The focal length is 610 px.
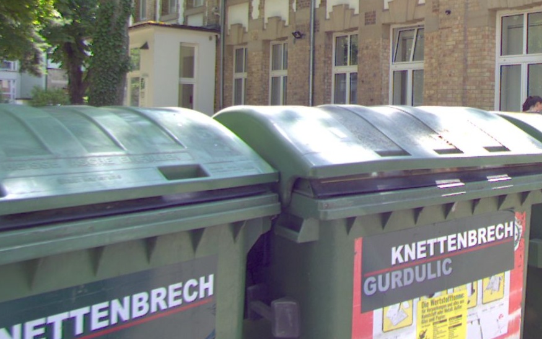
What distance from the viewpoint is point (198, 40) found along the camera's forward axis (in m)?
19.1

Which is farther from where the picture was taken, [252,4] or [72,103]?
[252,4]

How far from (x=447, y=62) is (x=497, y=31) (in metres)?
1.11

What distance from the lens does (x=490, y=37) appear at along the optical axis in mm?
10657

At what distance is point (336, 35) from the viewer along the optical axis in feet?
48.8

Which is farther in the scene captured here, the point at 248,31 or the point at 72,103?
the point at 248,31

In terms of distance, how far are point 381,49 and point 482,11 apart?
2.85m

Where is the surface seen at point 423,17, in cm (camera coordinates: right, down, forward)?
(315, -302, 1230)

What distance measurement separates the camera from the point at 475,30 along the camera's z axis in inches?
428

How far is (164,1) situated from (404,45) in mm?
12034

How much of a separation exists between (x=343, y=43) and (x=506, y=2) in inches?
216

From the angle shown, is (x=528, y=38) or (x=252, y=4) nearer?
(x=528, y=38)

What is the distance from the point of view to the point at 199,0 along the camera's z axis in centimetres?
2113

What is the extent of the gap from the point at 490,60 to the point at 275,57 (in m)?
7.97

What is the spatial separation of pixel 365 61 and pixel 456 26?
9.14 feet

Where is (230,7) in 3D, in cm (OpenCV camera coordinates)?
(-121, -472, 1879)

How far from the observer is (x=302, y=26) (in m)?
15.4

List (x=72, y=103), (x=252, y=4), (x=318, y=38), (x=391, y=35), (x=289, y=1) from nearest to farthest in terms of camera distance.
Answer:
(x=72, y=103), (x=391, y=35), (x=318, y=38), (x=289, y=1), (x=252, y=4)

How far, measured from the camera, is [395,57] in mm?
13183

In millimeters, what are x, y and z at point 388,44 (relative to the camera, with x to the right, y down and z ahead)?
(2573, -2631, 13166)

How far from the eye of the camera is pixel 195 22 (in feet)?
68.2

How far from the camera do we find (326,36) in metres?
14.9

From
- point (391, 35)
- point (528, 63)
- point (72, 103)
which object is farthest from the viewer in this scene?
point (391, 35)
